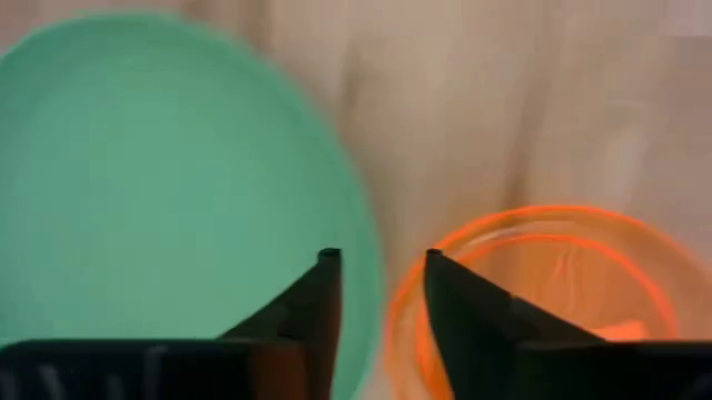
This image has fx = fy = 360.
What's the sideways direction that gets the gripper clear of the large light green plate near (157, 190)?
Right

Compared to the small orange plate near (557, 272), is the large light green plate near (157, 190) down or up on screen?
Up

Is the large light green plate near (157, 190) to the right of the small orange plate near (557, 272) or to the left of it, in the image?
Left

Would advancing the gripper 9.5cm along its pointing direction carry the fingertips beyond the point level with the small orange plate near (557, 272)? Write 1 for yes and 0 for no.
1

